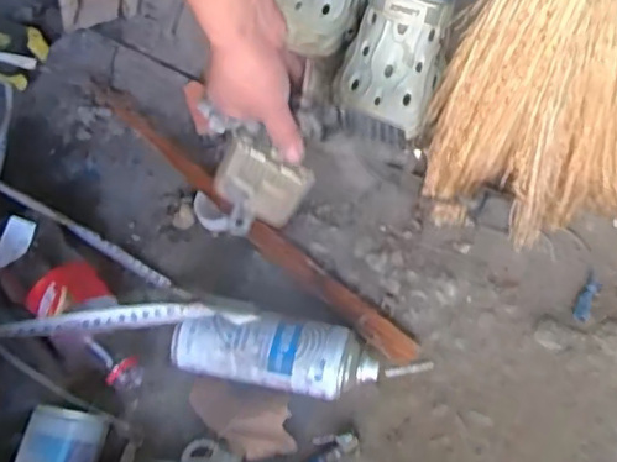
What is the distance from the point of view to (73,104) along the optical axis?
2.712 ft

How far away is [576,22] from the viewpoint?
0.60 meters

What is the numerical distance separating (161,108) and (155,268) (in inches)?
7.69

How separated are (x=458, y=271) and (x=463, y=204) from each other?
71 millimetres

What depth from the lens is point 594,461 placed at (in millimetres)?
646

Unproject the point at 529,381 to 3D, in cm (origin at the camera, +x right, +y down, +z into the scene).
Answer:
(21.3, 14.5, 66.7)

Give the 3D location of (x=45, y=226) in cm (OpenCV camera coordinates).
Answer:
(-25.7, -0.6, 75.2)

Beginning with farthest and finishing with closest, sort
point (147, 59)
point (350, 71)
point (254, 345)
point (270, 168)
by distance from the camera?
1. point (147, 59)
2. point (350, 71)
3. point (254, 345)
4. point (270, 168)

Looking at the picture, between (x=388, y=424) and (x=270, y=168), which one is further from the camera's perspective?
(x=388, y=424)

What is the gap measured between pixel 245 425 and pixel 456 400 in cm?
19.5

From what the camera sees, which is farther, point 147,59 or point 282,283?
point 147,59

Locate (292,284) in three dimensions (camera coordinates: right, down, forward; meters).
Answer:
(-0.014, 0.053, 0.718)

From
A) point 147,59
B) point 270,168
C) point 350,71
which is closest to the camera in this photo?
point 270,168

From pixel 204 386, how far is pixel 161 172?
0.24 meters

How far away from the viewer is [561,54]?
62.2cm

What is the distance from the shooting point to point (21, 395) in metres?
0.69

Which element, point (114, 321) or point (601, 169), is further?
point (601, 169)

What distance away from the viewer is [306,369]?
639 millimetres

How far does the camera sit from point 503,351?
67.4cm

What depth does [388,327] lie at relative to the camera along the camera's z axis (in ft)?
2.24

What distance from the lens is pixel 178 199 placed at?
2.544 ft

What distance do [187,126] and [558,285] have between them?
44.2cm
